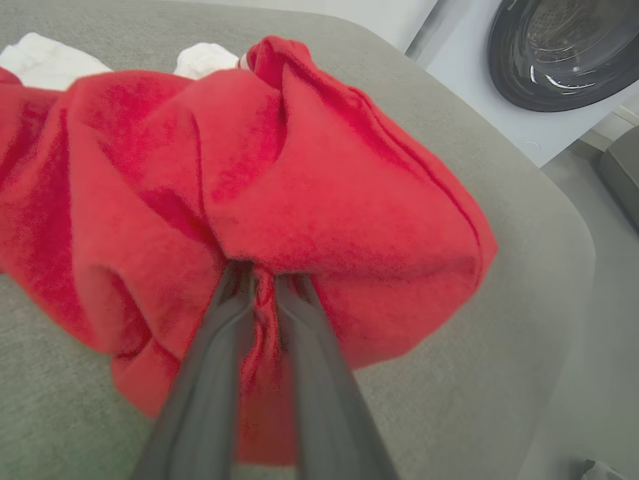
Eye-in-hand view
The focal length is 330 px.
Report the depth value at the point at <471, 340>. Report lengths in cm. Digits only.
22.3
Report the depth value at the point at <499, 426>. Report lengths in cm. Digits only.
19.7
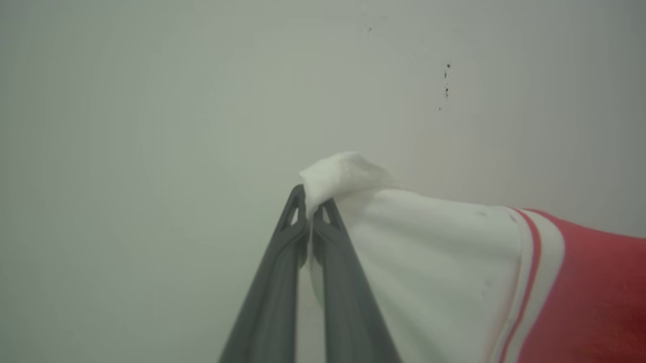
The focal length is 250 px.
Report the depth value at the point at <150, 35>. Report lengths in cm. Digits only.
36.8
